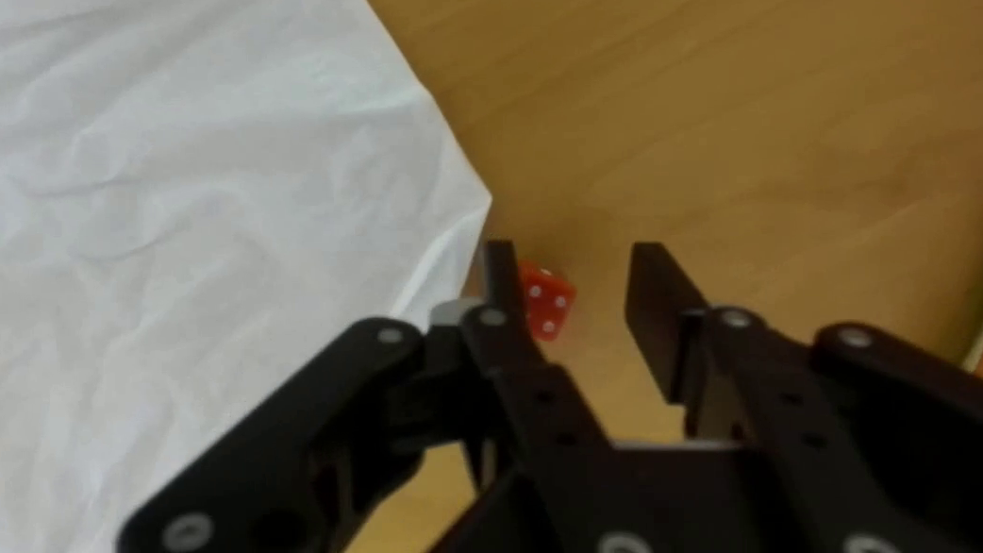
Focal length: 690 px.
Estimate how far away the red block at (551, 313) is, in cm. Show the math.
Physical size ≈ 1.9 cm
Edge pixels: (545, 269), (555, 339)
Size in the image = √((555 - 545)² + (339 - 269)²) = 71 px
Distance = focal length · physical size / size in the image = 690 · 1.9 / 71 = 18.5 cm
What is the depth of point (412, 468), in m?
0.122
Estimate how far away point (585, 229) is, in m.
0.191
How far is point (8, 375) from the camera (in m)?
0.187
